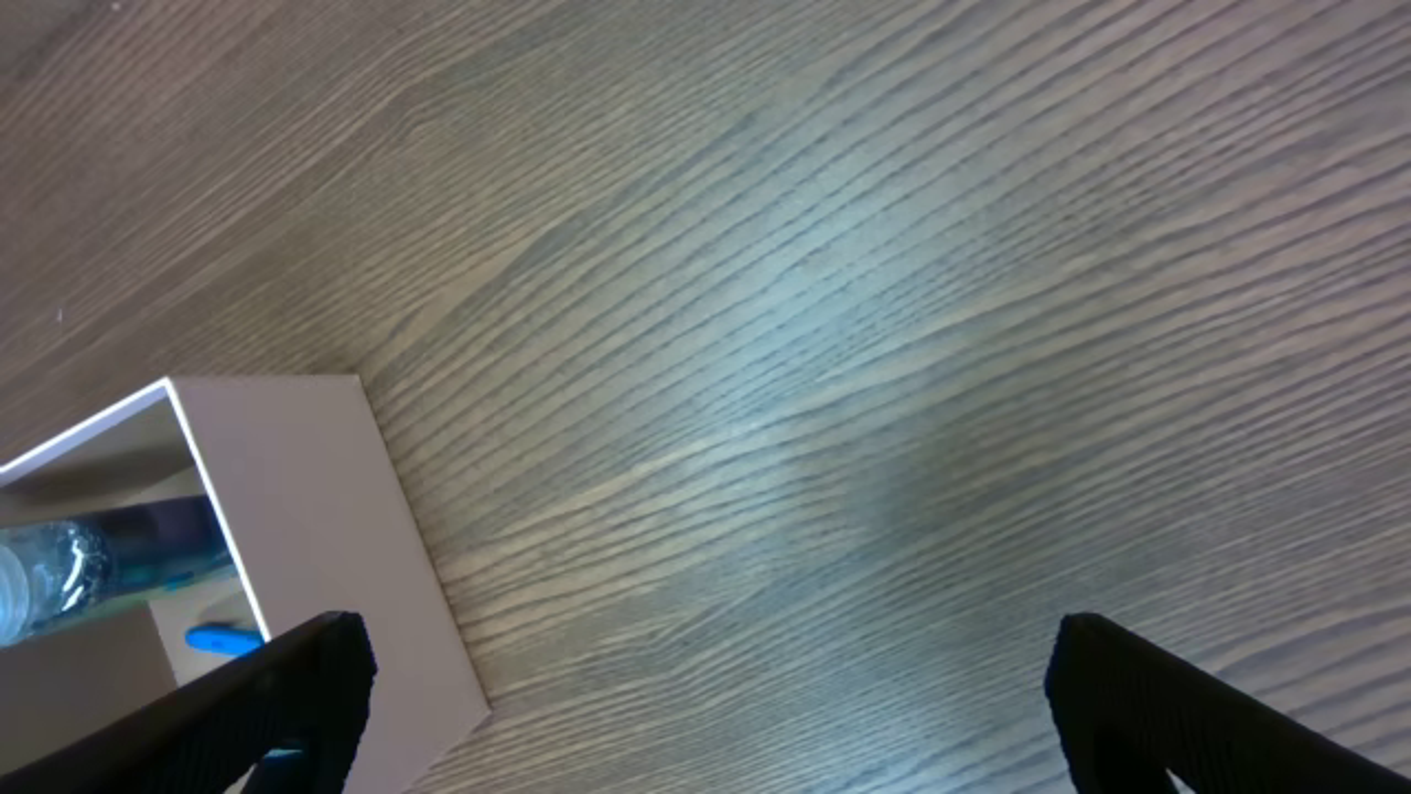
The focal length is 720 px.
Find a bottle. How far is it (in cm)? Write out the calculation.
Location: (91, 563)
Endpoints: (88, 515), (118, 608)
Span in the image = sqrt((118 - 88)^2 + (608 - 515)^2) = 98 px
Real span ≈ 4.3 cm
Depth = focal length * real span / span in the image = 720 * 4.3 / 98 = 31.6 cm
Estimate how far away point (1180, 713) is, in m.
0.069
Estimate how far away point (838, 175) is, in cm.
30.9
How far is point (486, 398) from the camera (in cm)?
35.2
